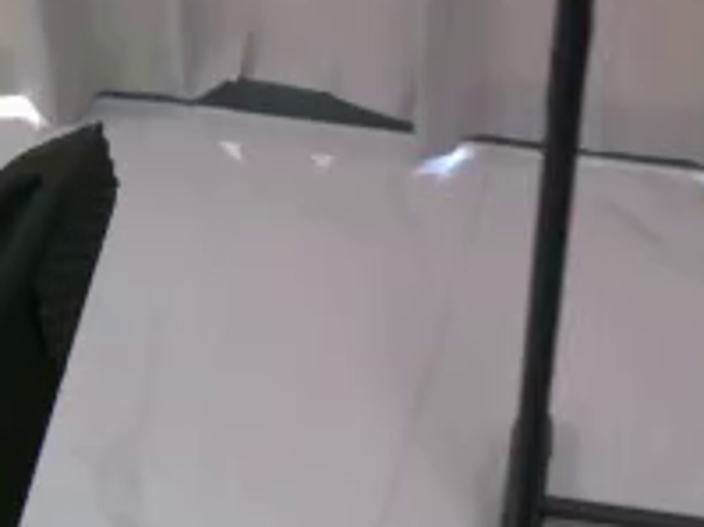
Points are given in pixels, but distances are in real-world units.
(1) Compute the norm of the vector from point [139, 291] to point [698, 412]. No need to be exact.
Solution: ~62 cm
(2) Give me the depth of point [139, 291]. No need to be exact.
Solution: ~131 cm
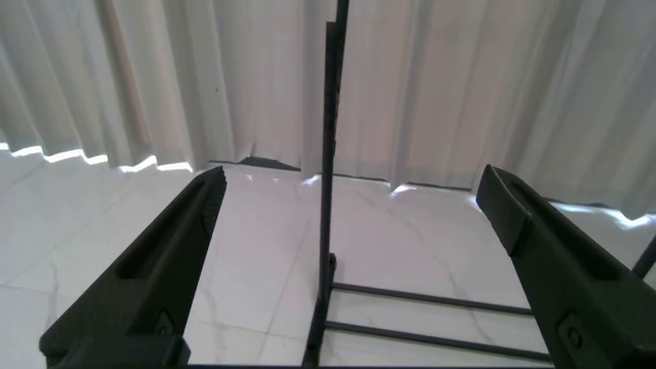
(3) Compute the norm of the vector from point [248, 135] to point [472, 220]. No need to be exact.
Solution: ~102 cm
(4) Give me the depth of point [472, 220]. No need to be exact.
Solution: ~133 cm
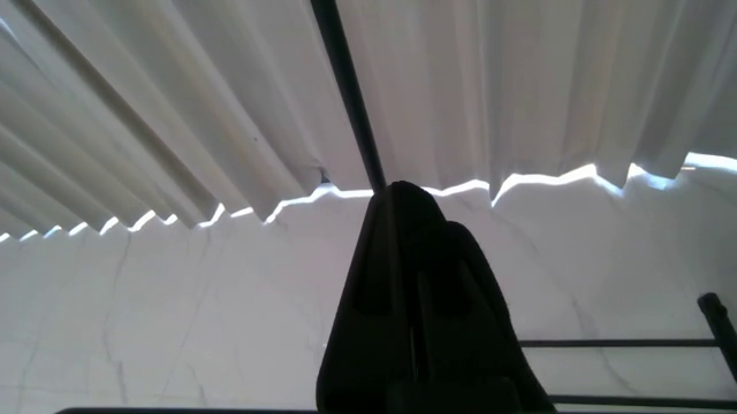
(5) Compute the norm of the vector from point [92, 29] to point [677, 236]. No need to be exact.
Solution: ~179 cm
(6) Give me the depth of point [542, 77]. No need to be exact.
Solution: ~108 cm
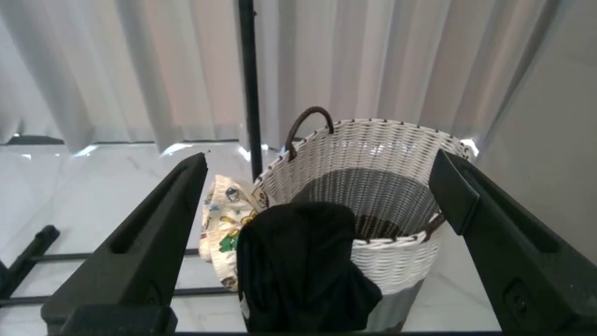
(7) Compute the norm of the vector from point [17, 162] to point [125, 84]. No need to be exact.
Solution: ~57 cm
(8) Give me the depth of point [301, 203]. No need to be exact.
Solution: ~39 cm
